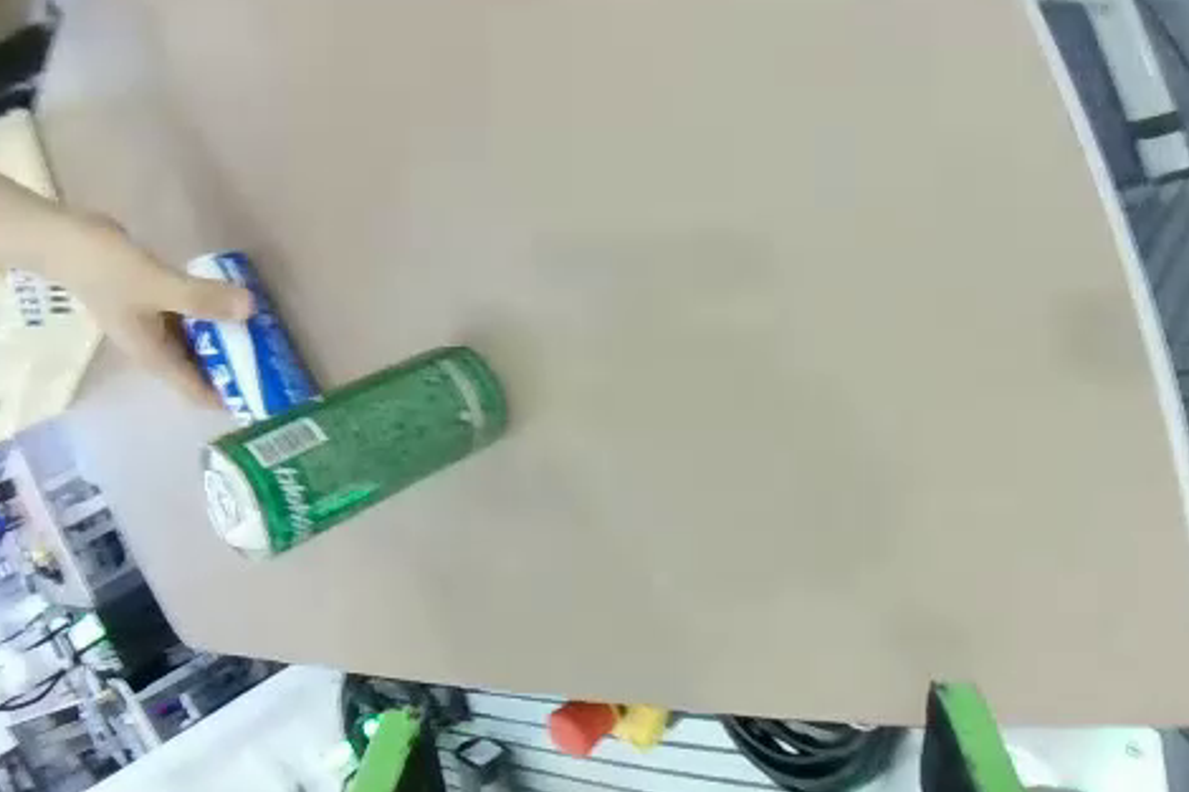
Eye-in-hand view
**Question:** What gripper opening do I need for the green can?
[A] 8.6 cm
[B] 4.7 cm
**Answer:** [B] 4.7 cm

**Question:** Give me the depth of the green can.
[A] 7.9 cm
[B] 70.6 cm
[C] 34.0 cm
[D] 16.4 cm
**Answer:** [C] 34.0 cm

